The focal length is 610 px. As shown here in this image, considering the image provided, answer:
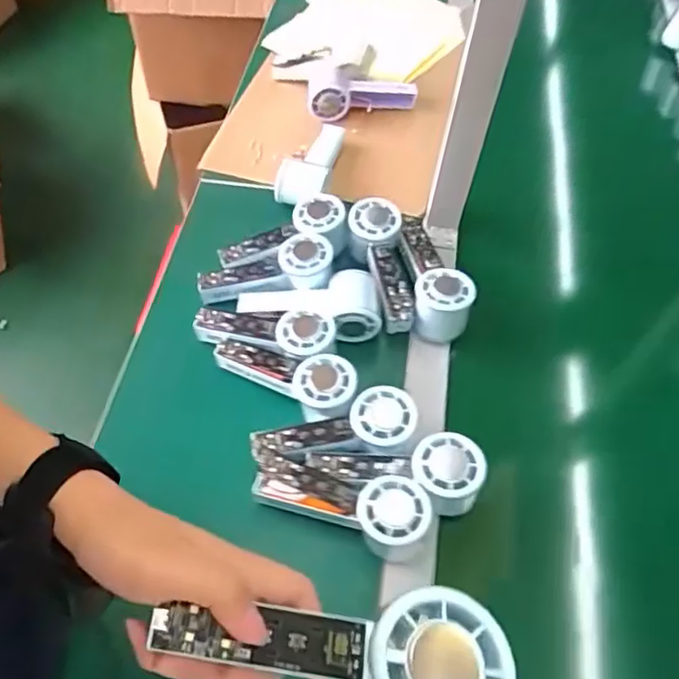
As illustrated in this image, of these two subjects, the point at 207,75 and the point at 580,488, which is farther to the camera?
the point at 207,75

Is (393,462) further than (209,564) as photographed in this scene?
Yes

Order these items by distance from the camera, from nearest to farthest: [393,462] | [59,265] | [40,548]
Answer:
[40,548] → [393,462] → [59,265]

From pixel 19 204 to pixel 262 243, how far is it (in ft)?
5.028

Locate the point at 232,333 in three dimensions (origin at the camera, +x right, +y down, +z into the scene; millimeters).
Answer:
(-114, -7, 617)

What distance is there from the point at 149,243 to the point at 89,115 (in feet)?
1.437

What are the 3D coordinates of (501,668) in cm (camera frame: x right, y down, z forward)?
(6.4, 13.6, 26.5)

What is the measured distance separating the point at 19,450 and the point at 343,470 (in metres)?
0.300

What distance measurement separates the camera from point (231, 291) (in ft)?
2.160

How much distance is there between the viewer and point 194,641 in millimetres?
262

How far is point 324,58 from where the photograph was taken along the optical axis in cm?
86.8

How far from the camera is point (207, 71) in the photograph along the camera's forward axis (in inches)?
48.48

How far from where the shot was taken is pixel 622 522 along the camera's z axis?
1.032 m

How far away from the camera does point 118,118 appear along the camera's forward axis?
173.5 centimetres

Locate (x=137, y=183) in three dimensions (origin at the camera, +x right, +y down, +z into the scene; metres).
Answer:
(-0.618, -0.475, 1.761)

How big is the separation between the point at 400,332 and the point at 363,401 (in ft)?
0.435

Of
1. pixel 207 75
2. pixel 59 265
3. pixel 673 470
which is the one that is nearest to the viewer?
pixel 673 470

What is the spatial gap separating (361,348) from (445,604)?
1.343 feet

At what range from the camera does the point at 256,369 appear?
595 mm

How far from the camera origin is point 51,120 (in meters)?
1.805

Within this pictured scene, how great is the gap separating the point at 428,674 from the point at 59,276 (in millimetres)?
1836

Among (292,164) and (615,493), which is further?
(615,493)

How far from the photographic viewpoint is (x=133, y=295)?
1.768m
